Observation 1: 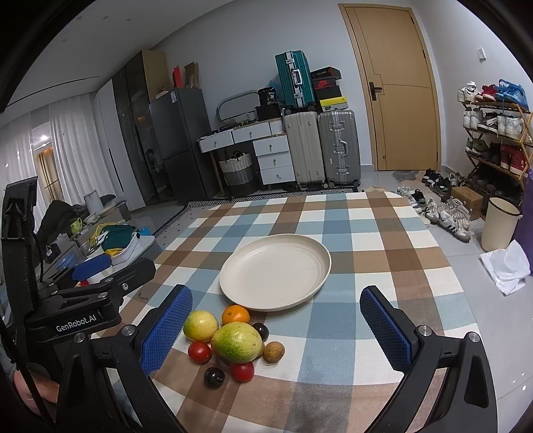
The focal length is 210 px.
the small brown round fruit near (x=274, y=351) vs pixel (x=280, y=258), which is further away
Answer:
pixel (x=280, y=258)
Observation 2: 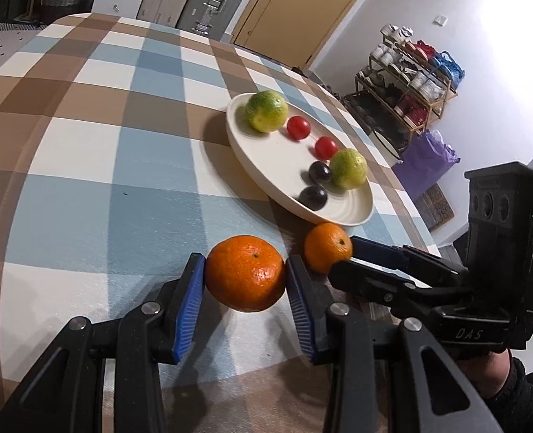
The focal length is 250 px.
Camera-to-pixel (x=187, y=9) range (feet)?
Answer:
roughly 3.9 ft
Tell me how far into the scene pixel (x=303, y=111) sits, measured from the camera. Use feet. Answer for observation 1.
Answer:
roughly 5.5 ft
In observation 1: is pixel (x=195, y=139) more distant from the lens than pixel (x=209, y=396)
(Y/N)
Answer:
Y
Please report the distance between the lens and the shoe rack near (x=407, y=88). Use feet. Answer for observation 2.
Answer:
roughly 4.3 ft
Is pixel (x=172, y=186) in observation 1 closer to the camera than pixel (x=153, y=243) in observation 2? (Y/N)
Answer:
N
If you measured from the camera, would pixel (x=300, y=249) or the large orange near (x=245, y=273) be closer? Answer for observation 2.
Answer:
the large orange near (x=245, y=273)
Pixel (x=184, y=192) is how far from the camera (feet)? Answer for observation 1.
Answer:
roughly 7.8 ft
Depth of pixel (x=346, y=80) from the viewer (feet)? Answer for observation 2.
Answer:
roughly 6.7 ft
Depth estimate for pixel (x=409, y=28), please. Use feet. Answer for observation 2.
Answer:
roughly 3.9 ft
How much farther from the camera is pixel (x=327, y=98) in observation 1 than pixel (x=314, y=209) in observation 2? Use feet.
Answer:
4.5 ft
